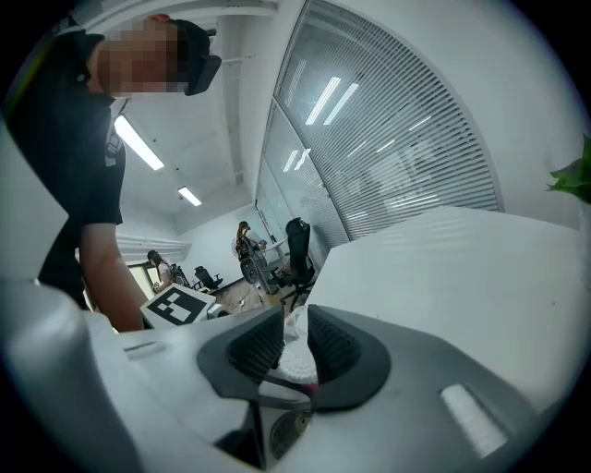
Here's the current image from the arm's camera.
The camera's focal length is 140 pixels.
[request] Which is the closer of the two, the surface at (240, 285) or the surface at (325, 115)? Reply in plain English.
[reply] In this photo, of the surface at (240, 285) and the surface at (325, 115), the one closer to the camera is the surface at (325, 115).
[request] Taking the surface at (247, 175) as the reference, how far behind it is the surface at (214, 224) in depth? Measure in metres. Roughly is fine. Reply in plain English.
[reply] The camera's distance to the surface at (214, 224) is greater than its distance to the surface at (247, 175) by 0.9 meters.
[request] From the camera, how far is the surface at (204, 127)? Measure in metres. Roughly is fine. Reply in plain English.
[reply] In this image, the depth of the surface at (204, 127) is roughly 2.2 meters.
